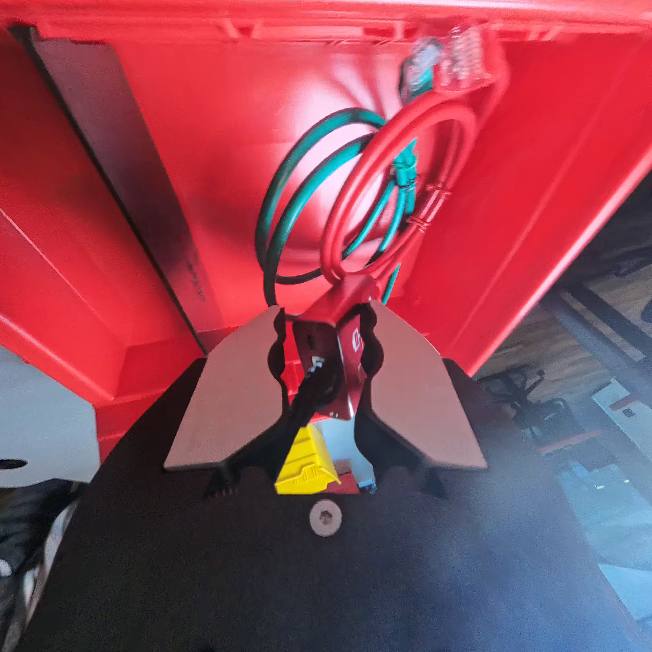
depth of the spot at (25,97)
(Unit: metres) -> Its depth is about 0.117 m.
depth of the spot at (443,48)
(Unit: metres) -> Its depth is about 0.089 m.
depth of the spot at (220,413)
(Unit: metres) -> Its depth is about 0.074 m.
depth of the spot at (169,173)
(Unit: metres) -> Its depth is about 0.152 m.
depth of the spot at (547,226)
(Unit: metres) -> Its depth is about 0.138 m.
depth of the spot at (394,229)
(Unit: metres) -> Its depth is about 0.194 m.
